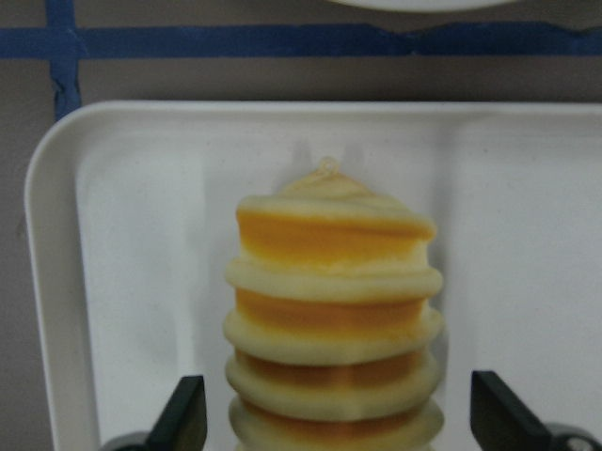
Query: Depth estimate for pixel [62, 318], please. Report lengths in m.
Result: 0.159 m
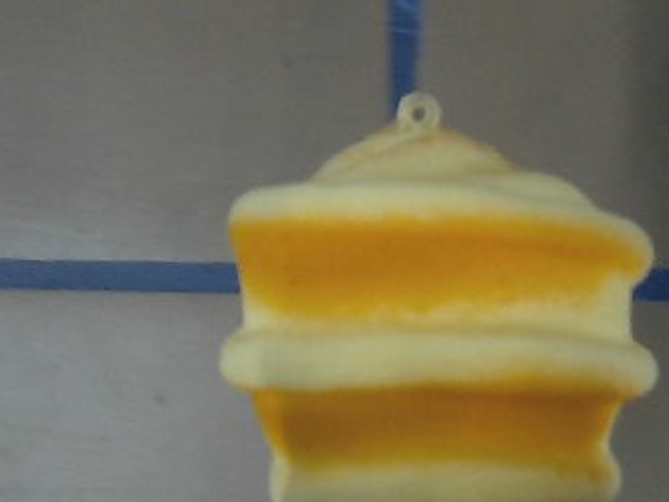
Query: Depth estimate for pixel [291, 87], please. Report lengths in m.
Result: 0.285 m
